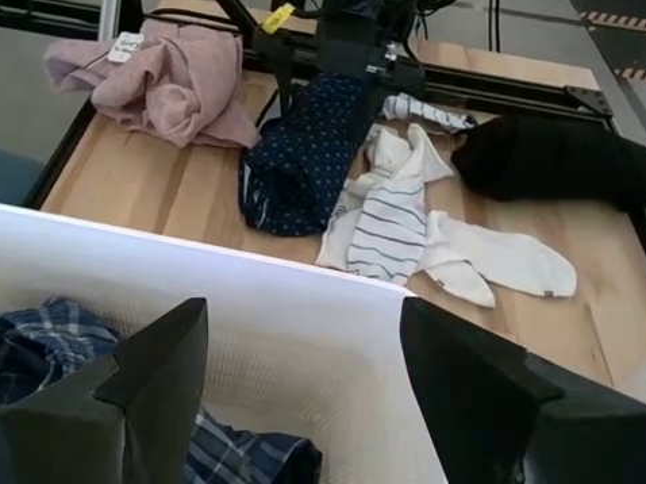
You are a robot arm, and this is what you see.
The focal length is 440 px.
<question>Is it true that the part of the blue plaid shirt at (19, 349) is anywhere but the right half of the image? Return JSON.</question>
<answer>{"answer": "yes"}</answer>
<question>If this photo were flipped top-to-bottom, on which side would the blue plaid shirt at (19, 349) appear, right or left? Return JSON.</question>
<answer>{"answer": "left"}</answer>
